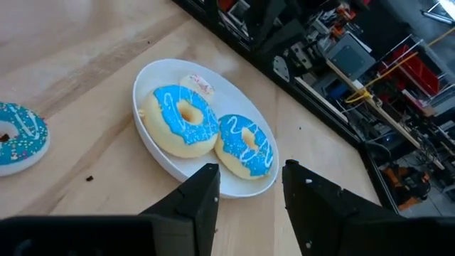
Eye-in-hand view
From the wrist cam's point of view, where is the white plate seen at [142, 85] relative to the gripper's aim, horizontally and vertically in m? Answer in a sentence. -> Shift 0.099 m to the left and 0.015 m up.
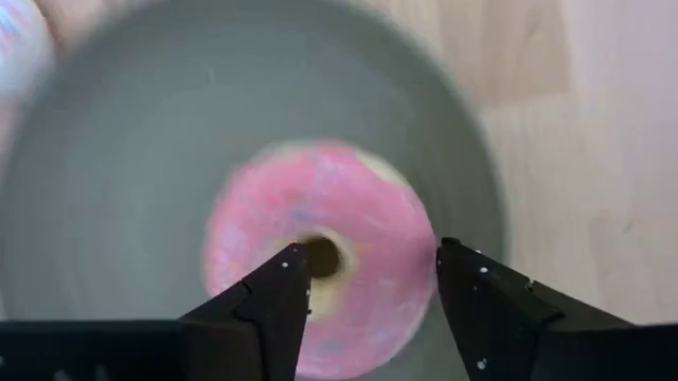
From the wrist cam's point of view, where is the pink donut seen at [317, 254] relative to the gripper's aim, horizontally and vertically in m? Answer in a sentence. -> Shift 0.019 m to the left and 0.007 m down.
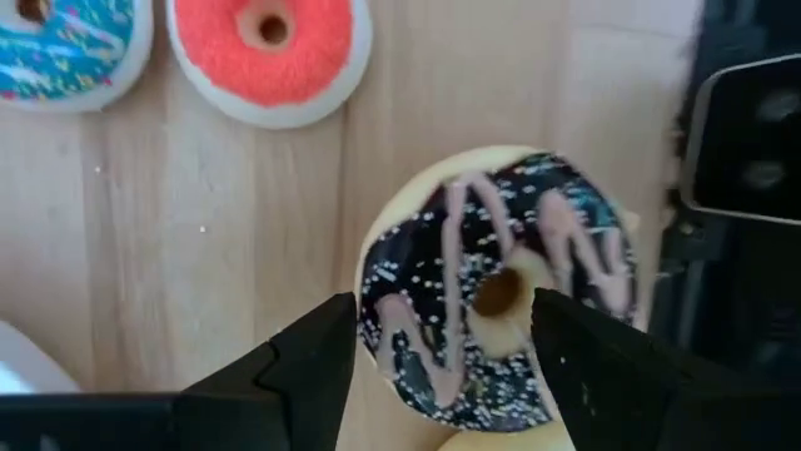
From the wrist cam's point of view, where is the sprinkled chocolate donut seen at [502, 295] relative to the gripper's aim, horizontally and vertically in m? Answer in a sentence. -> Shift 0.014 m to the right and 0.008 m up.
